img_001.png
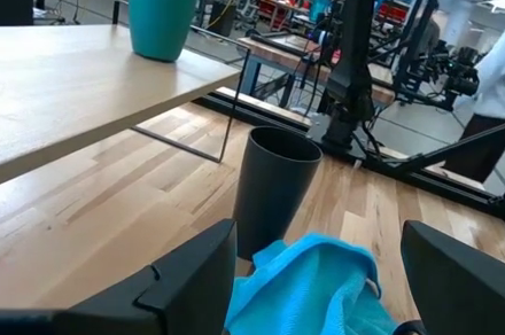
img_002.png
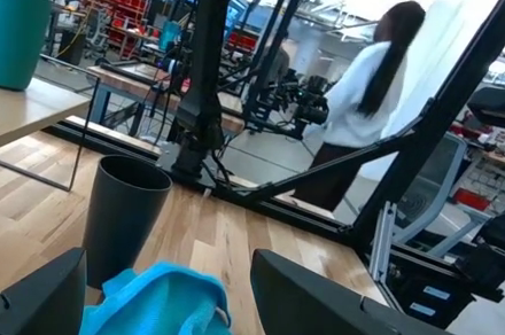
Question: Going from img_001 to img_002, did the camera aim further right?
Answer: Yes

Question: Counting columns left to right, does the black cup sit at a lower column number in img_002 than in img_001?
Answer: Yes

